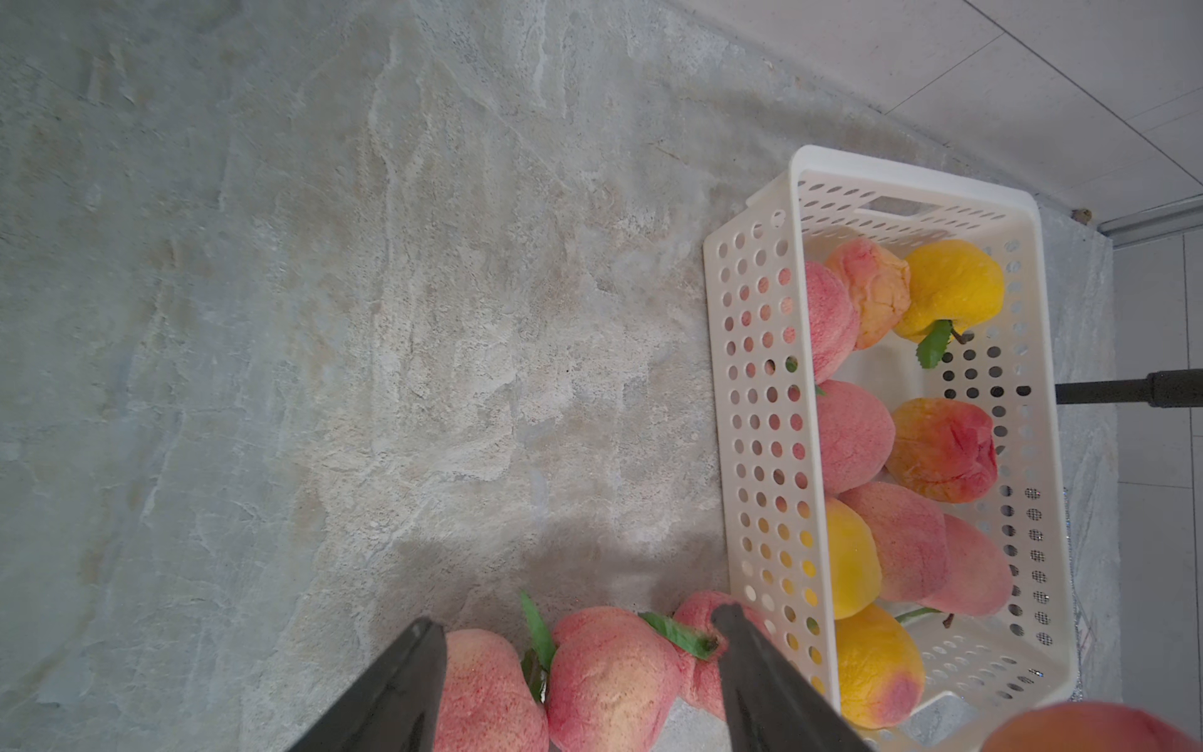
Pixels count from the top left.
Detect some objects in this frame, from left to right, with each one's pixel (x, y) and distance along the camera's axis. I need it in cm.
pink peach: [487, 704]; 16.9 cm
pink peach: [614, 682]; 18.5 cm
pink peach: [701, 689]; 22.9 cm
pink peach: [834, 323]; 23.7 cm
yellow lemon: [856, 574]; 23.4 cm
pink peach: [856, 430]; 24.4 cm
pink peach: [877, 281]; 27.8 cm
yellow lemon: [881, 677]; 24.9 cm
pink peach: [907, 528]; 26.7 cm
pink peach: [943, 450]; 29.8 cm
yellow lemon: [954, 280]; 29.7 cm
pink peach: [979, 583]; 29.6 cm
white plastic basket: [1007, 663]; 31.7 cm

